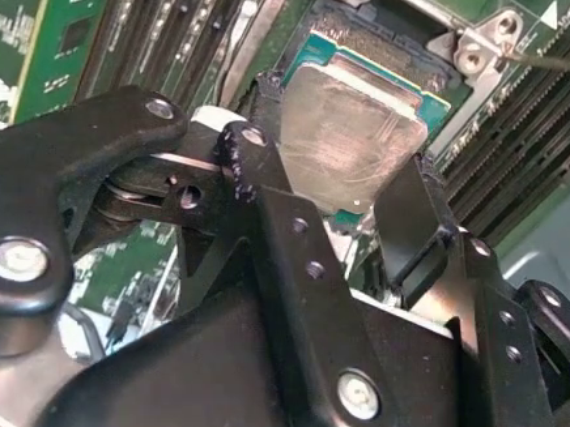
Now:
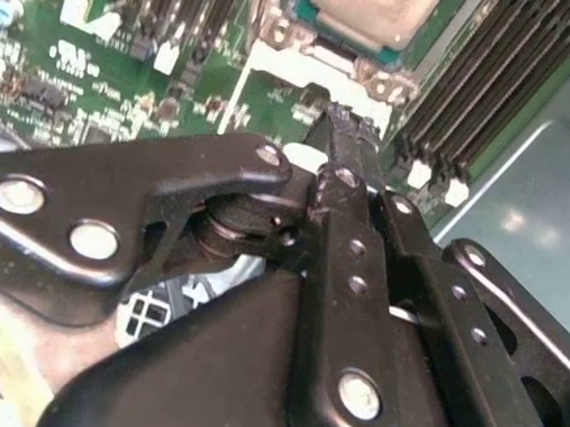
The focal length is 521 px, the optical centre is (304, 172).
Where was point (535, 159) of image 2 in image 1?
hidden
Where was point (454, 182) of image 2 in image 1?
hidden
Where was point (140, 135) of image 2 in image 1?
hidden
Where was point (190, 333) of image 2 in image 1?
on the gripper
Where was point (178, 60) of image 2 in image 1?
hidden
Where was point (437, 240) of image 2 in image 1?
hidden
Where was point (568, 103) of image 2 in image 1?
[556, 237]
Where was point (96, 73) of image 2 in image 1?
hidden
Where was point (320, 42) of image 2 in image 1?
hidden
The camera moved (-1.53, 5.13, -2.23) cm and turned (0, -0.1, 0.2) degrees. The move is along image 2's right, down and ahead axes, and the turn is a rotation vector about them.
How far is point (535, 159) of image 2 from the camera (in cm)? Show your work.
In image 1: hidden, so can't triangulate
Depth ≈ 21.6 cm
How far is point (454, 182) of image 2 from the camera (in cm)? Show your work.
In image 1: hidden, so can't triangulate
Depth ≈ 22.9 cm
